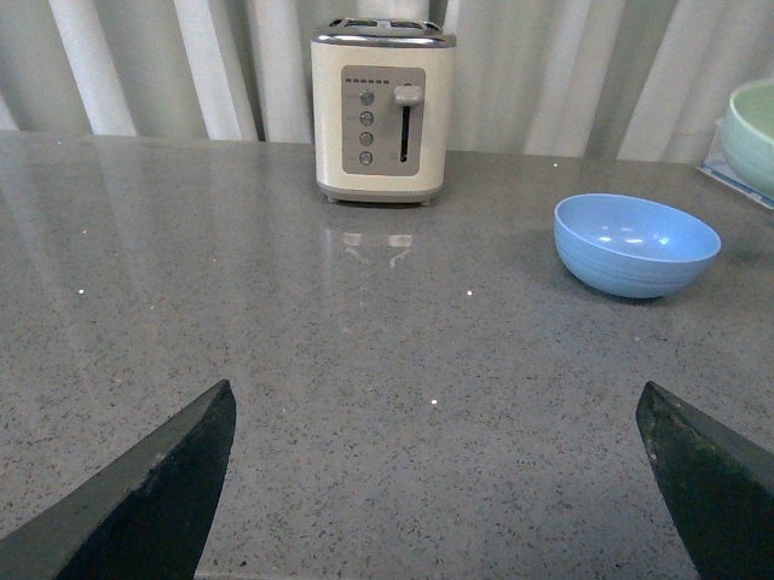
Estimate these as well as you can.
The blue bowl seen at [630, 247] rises 0.06 meters from the table.
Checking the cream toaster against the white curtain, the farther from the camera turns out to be the white curtain.
